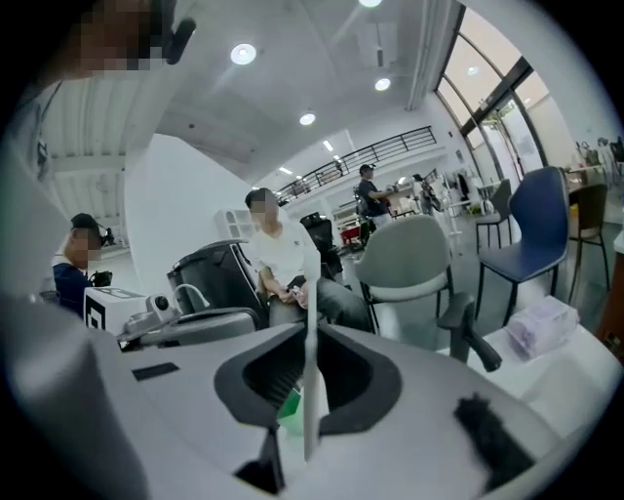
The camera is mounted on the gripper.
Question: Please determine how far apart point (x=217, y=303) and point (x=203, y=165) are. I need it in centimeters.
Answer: about 283 centimetres

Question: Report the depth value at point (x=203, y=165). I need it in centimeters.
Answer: about 225 centimetres

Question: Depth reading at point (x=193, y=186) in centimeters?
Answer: about 202 centimetres

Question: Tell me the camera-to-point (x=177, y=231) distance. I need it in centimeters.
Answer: about 167 centimetres

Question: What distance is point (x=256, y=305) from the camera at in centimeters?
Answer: about 126 centimetres

